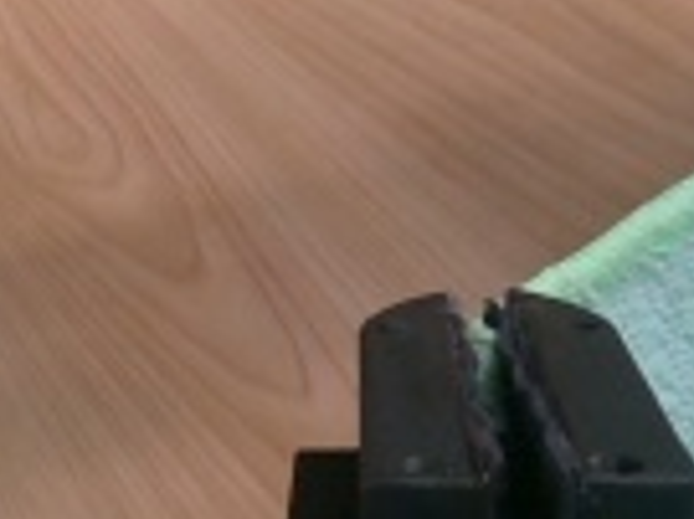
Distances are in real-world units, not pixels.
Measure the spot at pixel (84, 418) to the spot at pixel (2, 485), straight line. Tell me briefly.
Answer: The distance is about 0.018 m.
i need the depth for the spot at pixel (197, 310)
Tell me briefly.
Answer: I'd say 0.214 m.
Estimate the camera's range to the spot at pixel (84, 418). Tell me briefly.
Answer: Approximately 0.198 m.
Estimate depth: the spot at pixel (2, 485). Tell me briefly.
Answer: The spot at pixel (2, 485) sits about 0.190 m away.
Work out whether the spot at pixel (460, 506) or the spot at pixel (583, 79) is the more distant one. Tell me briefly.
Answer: It would be the spot at pixel (583, 79).
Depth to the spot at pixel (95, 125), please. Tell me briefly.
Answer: I'd estimate 0.262 m.
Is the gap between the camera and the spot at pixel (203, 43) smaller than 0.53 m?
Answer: Yes
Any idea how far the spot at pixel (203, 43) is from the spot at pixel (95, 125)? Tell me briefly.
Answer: About 0.037 m.
